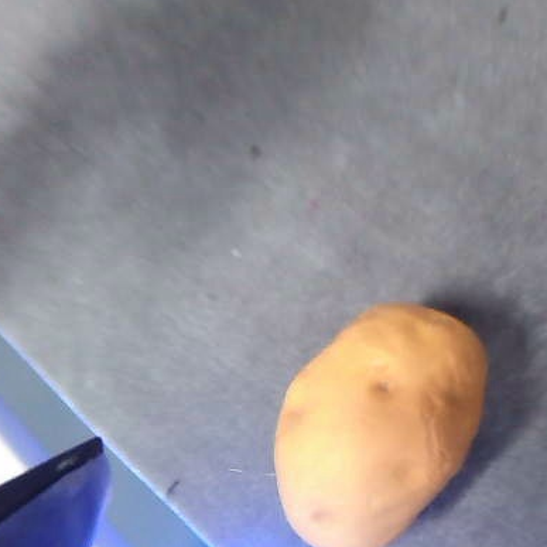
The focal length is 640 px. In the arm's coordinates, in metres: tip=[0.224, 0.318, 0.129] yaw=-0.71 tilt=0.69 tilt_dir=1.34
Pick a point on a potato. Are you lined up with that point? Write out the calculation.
Potato: pixel (380, 427)
Where the gripper would land if it went straight down: (407, 464)
Gap right in the picture: about -0.008 m
Gap up in the picture: about 0.011 m
Picture right, in the arm's axes = (cos(yaw), sin(yaw)) = (cos(-0.71), sin(-0.71)) = (0.758, -0.652)
Picture up, in the arm's axes = (-sin(yaw), cos(yaw)) = (0.652, 0.758)
Move = gap right * picture right + gap up * picture up = -0.008 * (0.758, -0.652) + 0.011 * (0.652, 0.758) = (0.001, 0.014) m
New position = tip + move = (0.224, 0.318) + (0.001, 0.014) = (0.225, 0.332) m
Length of the move = sqrt(0.001^2 + 0.014^2) = 0.014 m
Lined up (within 0.02 m)? 0.014 < 0.02, so yes
